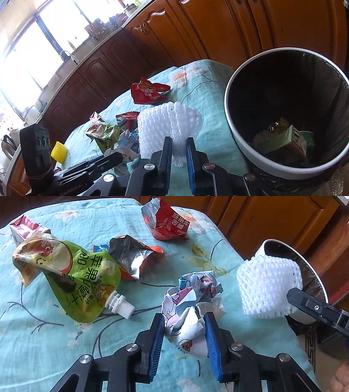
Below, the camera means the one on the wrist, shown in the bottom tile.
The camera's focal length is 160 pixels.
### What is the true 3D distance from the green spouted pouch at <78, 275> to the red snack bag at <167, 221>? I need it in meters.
0.130 m.

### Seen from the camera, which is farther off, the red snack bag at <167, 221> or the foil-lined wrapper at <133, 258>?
The red snack bag.

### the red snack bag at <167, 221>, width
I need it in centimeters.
4.7 cm.

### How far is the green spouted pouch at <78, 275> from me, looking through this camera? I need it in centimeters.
13.0 cm.

